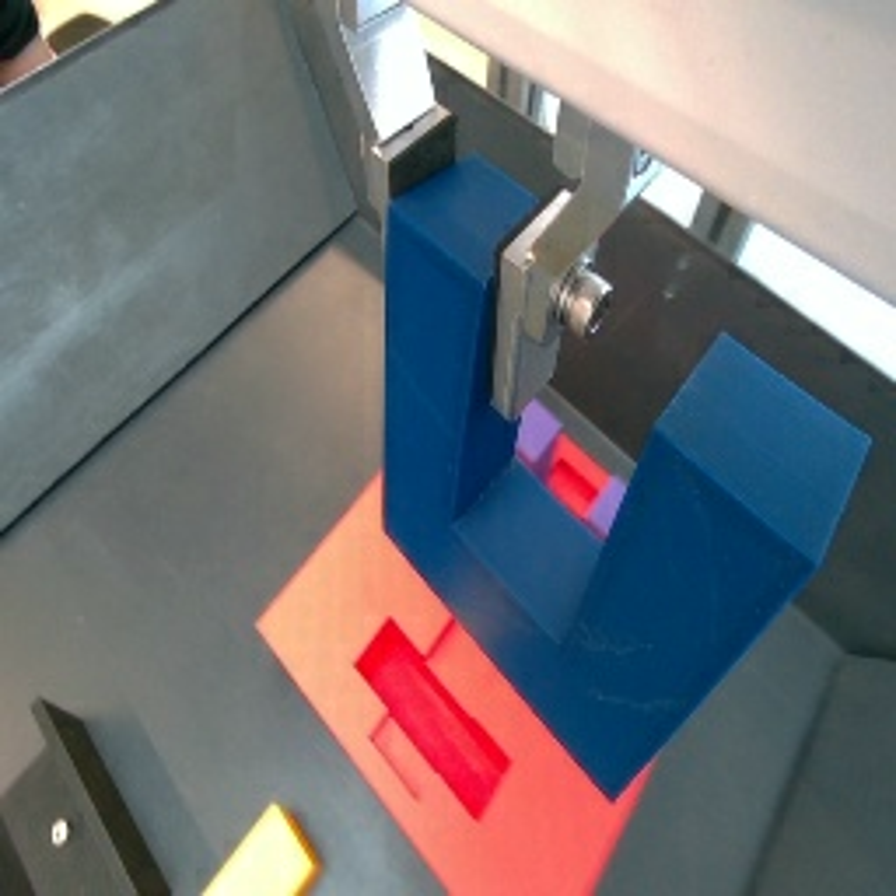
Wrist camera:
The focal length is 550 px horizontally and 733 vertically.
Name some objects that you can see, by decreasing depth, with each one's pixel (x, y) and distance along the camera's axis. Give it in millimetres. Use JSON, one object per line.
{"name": "red board with slots", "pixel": [460, 761], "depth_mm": 371}
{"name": "purple block", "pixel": [537, 432], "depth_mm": 357}
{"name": "black metal bracket", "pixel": [68, 827], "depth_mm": 353}
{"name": "purple block", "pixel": [607, 505], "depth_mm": 335}

